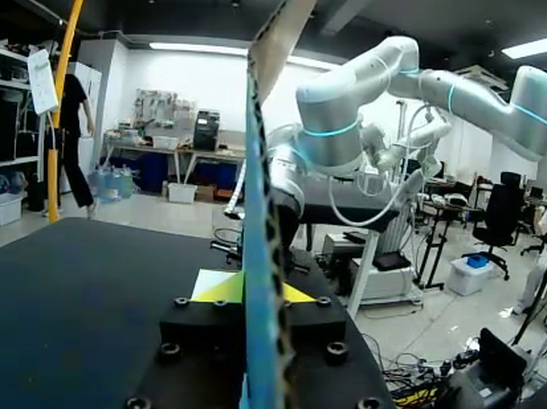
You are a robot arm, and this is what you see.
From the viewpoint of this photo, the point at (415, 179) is 1.71 m away.
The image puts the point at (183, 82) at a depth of 4.51 m.
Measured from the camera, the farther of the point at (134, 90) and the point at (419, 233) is the point at (134, 90).
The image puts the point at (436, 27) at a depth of 3.27 m.
